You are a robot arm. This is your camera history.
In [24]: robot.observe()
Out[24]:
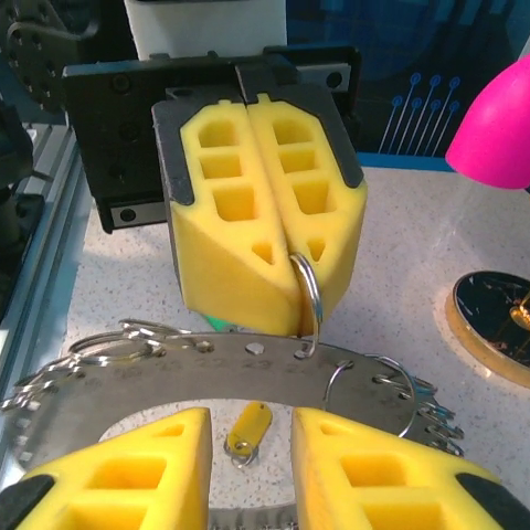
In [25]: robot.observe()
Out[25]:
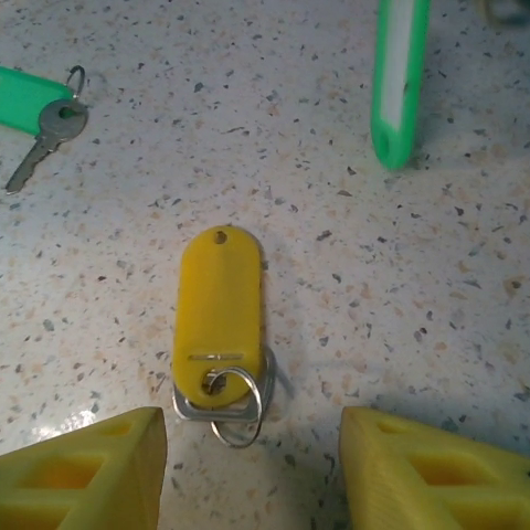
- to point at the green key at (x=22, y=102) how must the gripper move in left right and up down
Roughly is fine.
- left: 8 cm / up: 6 cm
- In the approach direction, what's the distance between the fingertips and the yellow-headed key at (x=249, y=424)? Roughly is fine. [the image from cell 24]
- about 18 cm
